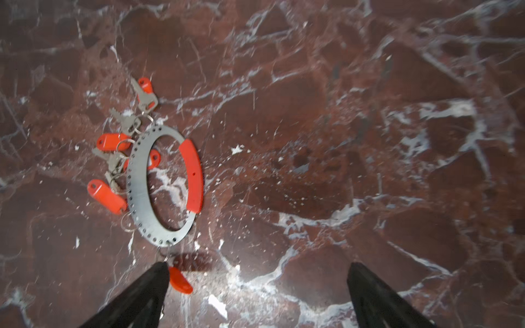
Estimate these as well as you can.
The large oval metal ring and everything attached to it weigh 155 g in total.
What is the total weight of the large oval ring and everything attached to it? 155 g
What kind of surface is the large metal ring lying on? It is lying on a reddish-brown surface with pale, marble-like veins.
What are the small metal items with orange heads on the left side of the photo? Keys
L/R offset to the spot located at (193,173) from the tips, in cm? left by 7.0 cm
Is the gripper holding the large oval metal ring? No, the ring is lying on the surface away from the gripper's dark fingers.
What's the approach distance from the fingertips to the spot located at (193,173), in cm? 12.8 cm
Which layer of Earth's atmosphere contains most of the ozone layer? Most of the ozone layer is in the stratosphere.
